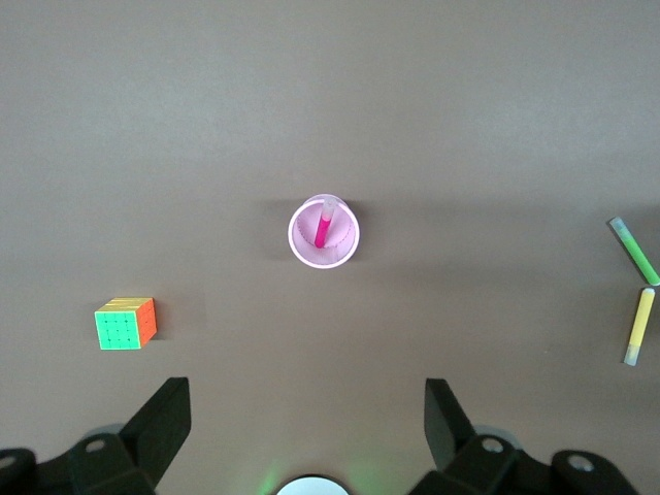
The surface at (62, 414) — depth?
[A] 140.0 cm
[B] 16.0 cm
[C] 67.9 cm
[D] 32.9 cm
[C] 67.9 cm
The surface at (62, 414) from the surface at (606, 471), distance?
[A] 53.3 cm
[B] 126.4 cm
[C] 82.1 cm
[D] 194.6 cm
[C] 82.1 cm
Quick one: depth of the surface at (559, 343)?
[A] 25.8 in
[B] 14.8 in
[A] 25.8 in
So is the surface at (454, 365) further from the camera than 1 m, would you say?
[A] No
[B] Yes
[A] No
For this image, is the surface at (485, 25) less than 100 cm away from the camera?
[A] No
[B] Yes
[B] Yes
